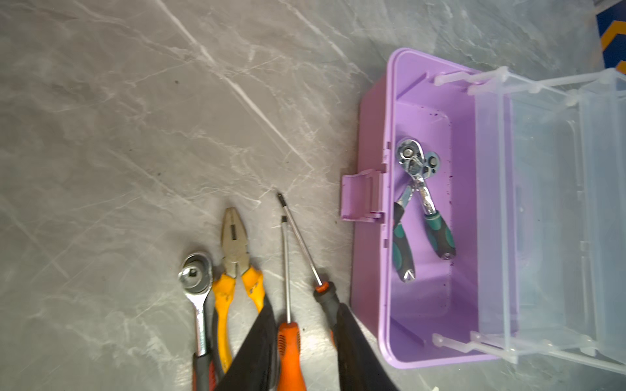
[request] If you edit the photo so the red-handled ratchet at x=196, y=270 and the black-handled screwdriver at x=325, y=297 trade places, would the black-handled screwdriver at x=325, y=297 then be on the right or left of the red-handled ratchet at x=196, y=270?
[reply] left
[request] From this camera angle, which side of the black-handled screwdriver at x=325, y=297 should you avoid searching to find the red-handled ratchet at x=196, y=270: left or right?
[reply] right
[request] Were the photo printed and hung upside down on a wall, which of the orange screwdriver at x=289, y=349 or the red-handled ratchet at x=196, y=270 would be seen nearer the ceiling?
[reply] the orange screwdriver
